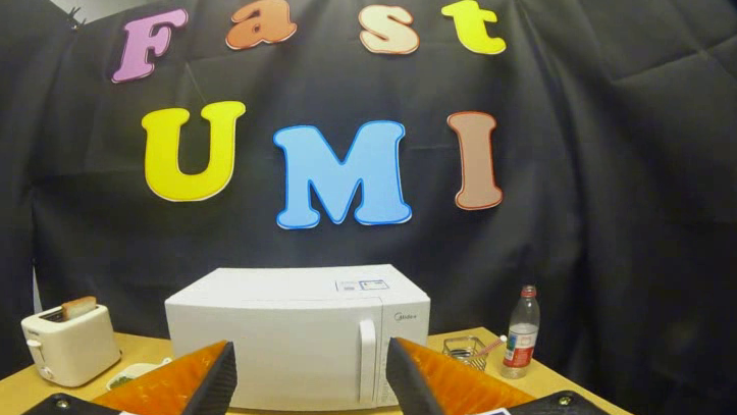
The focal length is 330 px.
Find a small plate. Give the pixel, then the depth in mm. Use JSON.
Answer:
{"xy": [132, 370], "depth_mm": 482}

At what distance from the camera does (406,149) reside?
0.862 m

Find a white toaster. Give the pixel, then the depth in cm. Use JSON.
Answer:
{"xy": [70, 341], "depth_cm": 37.2}

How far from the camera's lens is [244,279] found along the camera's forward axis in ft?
1.859

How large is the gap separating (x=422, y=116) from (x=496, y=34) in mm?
479

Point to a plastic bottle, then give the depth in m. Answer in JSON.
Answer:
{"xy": [521, 331], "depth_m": 0.531}

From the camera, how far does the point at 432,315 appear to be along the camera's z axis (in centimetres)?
82.7

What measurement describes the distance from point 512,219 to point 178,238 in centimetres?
90.1

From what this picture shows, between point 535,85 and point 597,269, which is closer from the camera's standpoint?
point 597,269

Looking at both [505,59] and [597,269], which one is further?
[505,59]

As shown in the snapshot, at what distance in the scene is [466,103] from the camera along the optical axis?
88.5cm

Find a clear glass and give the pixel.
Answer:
[466,351]

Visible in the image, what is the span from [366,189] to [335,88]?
0.331 meters

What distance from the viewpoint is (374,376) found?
439 millimetres

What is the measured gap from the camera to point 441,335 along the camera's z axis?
785mm

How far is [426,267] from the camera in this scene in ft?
2.779

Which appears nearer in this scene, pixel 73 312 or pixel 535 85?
pixel 73 312

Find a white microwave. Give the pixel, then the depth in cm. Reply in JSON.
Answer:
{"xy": [298, 334], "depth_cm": 42.2}

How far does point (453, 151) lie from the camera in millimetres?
872

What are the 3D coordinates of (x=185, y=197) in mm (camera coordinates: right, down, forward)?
(-481, -33, 788)

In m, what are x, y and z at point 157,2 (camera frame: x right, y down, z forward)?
(-0.739, -0.903, 0.829)

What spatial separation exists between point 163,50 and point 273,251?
0.827 m
